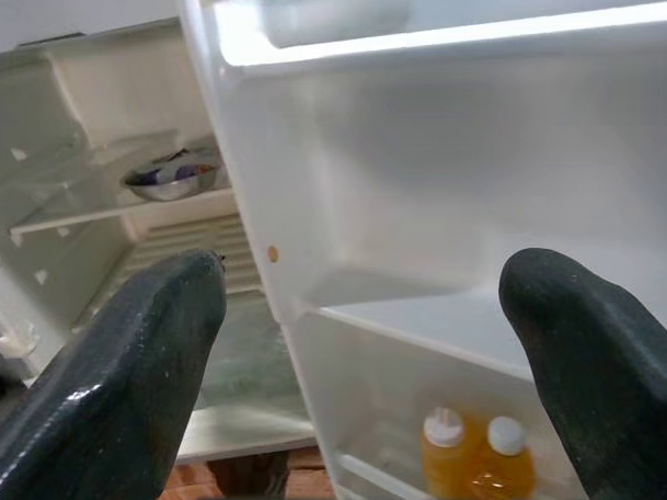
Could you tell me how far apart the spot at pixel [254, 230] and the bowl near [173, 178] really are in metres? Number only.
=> 0.267
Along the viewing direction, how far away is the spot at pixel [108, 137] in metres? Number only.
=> 0.818
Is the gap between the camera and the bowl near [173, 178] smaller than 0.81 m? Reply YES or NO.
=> YES
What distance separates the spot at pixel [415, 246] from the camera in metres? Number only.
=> 0.386
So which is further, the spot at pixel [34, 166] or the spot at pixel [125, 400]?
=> spot at pixel [34, 166]
